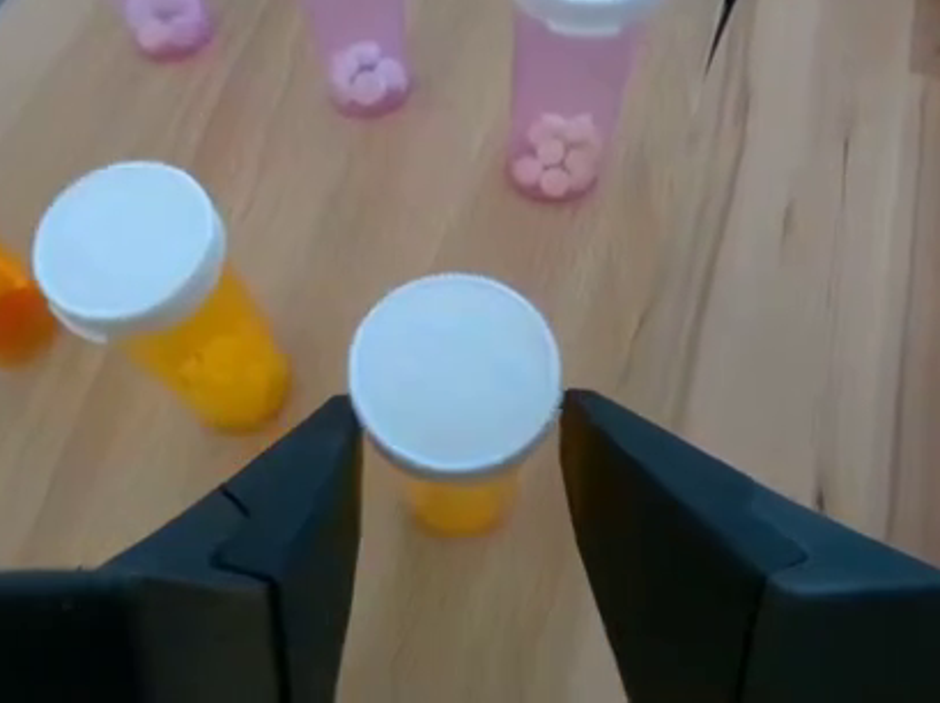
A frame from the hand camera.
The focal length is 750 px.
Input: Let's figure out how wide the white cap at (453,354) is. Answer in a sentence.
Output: I'd estimate 2.6 centimetres.
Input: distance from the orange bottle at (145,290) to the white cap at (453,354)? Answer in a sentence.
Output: The distance is about 4.3 centimetres.
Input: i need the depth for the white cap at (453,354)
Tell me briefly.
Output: Depth: 9.3 centimetres.
